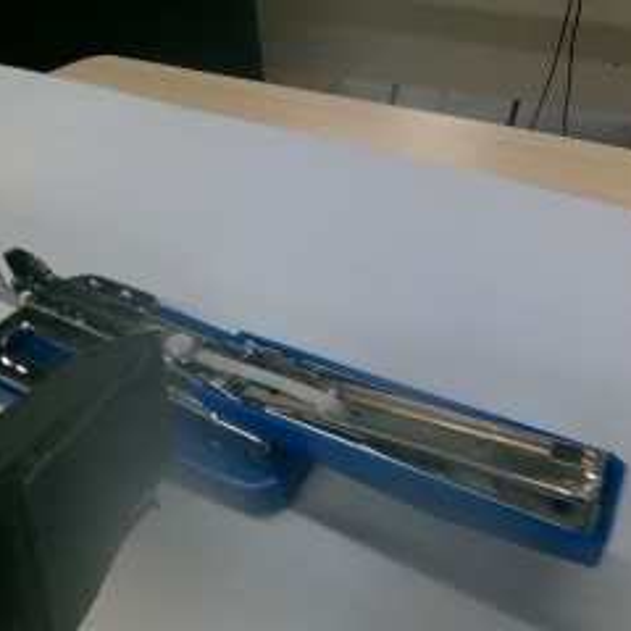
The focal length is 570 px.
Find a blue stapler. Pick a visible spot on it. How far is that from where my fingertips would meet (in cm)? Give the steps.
Where the fingertips would meet: at (425, 348), depth ~ 11.2 cm
Blue stapler: at (277, 411), depth ~ 15.3 cm
Forward = object depth - fingertip depth = 15.3 - 11.2 = 4.1 cm
Right of the fingertips ~ -3.6 cm
Down from the fingertips ~ 1.9 cm
Distance = sqrt(forward**2 + right**2 + down**2) = sqrt(4.1**2 + (-3.6)**2 + 1.9**2) = 5.8 cm
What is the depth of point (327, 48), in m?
1.499
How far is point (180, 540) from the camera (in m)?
0.161
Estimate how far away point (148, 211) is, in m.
0.292
